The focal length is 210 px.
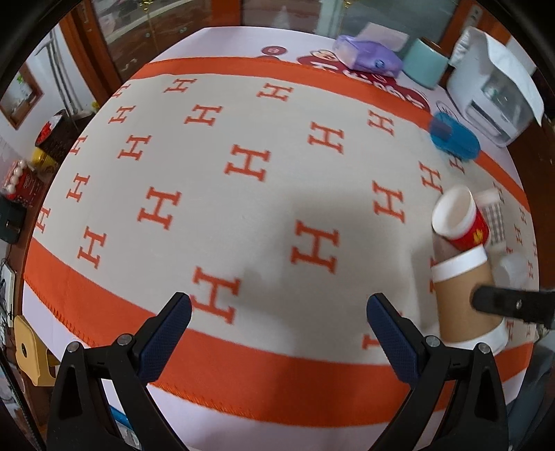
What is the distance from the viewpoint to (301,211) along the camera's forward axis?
0.22m

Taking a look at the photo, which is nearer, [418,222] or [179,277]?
[179,277]

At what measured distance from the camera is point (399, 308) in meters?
0.19

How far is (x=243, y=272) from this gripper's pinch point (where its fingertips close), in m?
0.07

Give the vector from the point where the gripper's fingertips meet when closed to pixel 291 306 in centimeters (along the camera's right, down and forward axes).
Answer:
(1.4, 3.0, 5.7)

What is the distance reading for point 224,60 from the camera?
308 millimetres

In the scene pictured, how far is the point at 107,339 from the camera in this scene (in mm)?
157

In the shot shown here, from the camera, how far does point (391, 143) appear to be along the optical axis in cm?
26.2

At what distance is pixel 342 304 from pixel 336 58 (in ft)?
1.63

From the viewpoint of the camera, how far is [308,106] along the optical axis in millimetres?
269

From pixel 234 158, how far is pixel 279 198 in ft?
0.24

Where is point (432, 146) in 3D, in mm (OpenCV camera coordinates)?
(272, -155, 275)

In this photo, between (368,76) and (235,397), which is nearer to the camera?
(235,397)

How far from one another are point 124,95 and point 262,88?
0.28 metres

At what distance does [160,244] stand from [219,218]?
6.8cm

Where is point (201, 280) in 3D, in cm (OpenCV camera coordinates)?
(-7.0, 4.2, 18.9)

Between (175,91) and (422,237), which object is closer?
(422,237)

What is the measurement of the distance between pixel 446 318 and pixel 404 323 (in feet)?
0.30

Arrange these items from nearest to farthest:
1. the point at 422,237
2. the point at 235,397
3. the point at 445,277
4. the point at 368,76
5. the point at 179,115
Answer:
the point at 445,277
the point at 235,397
the point at 422,237
the point at 179,115
the point at 368,76

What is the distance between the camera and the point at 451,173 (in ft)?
0.86

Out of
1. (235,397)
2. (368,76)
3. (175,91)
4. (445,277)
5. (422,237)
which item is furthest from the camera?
(368,76)

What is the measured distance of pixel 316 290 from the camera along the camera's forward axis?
0.634 feet

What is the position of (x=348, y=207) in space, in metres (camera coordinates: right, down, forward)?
(0.078, -0.030, 0.222)

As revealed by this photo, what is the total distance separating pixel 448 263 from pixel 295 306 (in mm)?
139

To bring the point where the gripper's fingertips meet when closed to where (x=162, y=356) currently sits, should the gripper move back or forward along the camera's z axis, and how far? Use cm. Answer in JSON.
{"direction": "back", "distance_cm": 6.1}

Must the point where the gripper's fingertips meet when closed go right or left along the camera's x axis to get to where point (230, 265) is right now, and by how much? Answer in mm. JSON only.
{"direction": "left", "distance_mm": 42}

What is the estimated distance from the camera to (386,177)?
0.789 ft
